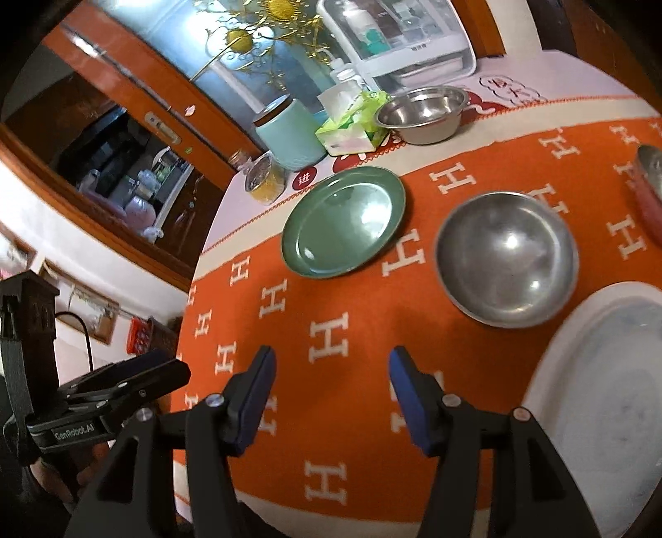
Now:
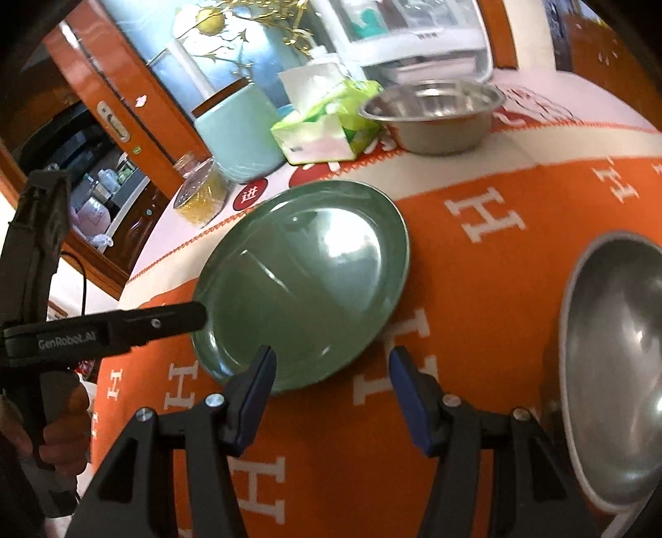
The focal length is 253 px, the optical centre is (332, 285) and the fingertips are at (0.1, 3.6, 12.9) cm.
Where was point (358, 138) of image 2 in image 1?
[376, 137]
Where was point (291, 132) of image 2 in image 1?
[329, 135]
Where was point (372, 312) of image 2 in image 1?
[381, 239]
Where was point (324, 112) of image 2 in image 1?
[352, 121]
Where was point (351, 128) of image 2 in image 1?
[370, 131]
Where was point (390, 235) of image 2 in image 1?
[395, 195]
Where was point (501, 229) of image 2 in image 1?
[460, 186]
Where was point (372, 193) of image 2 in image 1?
[385, 173]
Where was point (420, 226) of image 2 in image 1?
[413, 189]
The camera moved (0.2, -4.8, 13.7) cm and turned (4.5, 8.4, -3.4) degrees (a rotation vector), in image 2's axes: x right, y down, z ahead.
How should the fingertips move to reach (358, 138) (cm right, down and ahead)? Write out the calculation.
Match in image 1: (376, 137)
Lens distortion: too large to triangulate
Depth by eye ≈ 23.8 cm
Right of the camera ≈ 2.8 cm
Down from the camera ≈ -15.7 cm
Offset = (right, down, depth) - fingertips = (2.8, -15.7, 23.8) - (0.1, 3.6, 12.9) = (2.7, -19.3, 10.9) cm
Between the fingers? no
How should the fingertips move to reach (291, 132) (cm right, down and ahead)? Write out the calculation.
Match in image 1: (329, 135)
Lens distortion: too large to triangulate
Depth by eye ≈ 24.6 cm
Right of the camera ≈ -4.7 cm
Down from the camera ≈ -17.3 cm
Offset = (right, down, depth) - fingertips = (-4.7, -17.3, 24.6) - (0.1, 3.6, 12.9) = (-4.8, -20.9, 11.7) cm
Between the fingers? no
